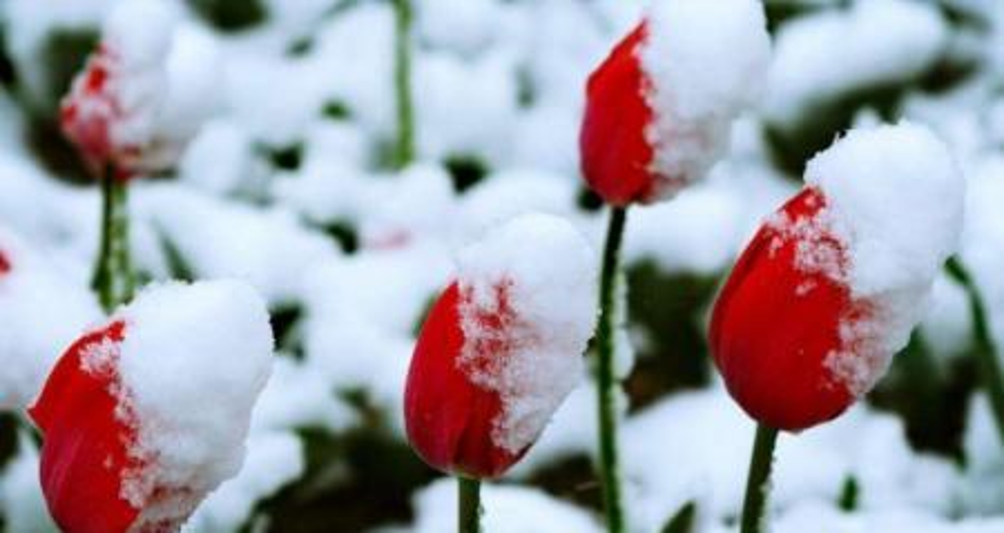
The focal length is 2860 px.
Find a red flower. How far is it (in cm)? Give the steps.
Position in the image: (500, 346)
Edges: (442, 469), (561, 219)
Span in the image = sqrt((561 - 442)^2 + (469 - 219)^2) = 277 px
True span ≈ 6.5 cm
Depth = focal length * true span / span in the image = 2860 * 6.5 / 277 = 67.1 cm
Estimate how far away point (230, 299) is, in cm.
64.5
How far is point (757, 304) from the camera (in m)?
0.680
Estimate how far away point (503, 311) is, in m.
0.666
